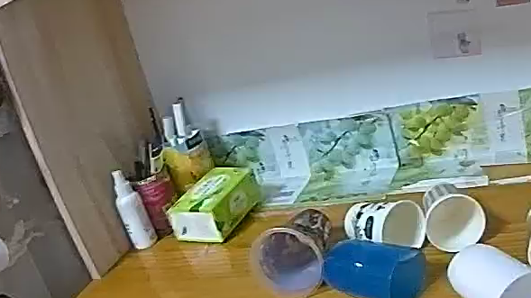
Q: For someone behind the camera facing the same way, is the white cup at column 506, row 290 on their left-hand side?
[A] no
[B] yes
A: [A] no
Q: Which way should the camera pan to bring the white cup at column 506, row 290 to the middle of the frame: left or right?
[A] left
[B] right
A: [B] right
Q: If you counted objects on each side of the photo's vertical midline, which side's count, right or left, would include the blue cup at column 385, row 274?
[A] right
[B] left
A: [A] right
Q: If an object at the centre and the blue cup at column 385, row 274 were listed from right to left, would the blue cup at column 385, row 274 be listed after or before the centre object?
[A] after
[B] before
A: [B] before
